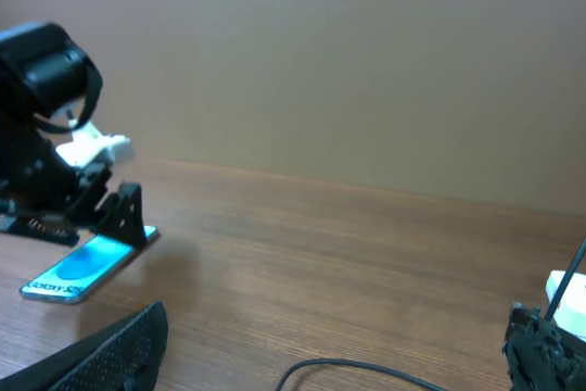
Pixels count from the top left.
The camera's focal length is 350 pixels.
**Sweeping sideways from the photo's centre, which direction gets you to the edge without ever passing the phone near (64, 284), right or left?**
right

**If this photo were rotated 180 degrees, would the phone near (64, 284) end up right of centre?**
yes

